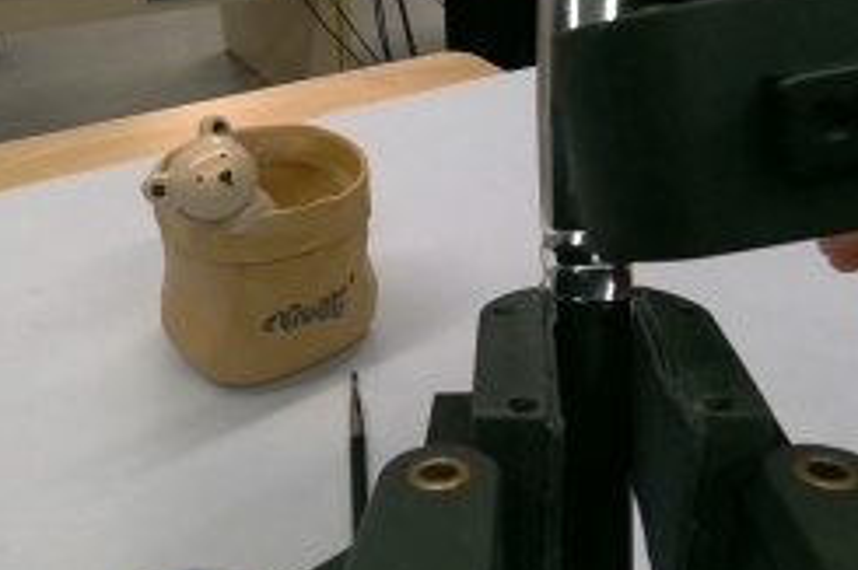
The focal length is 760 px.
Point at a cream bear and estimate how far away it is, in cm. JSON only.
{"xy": [197, 183], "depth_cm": 23.5}
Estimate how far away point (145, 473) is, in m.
0.263
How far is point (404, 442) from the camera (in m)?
0.285
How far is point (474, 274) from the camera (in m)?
0.371
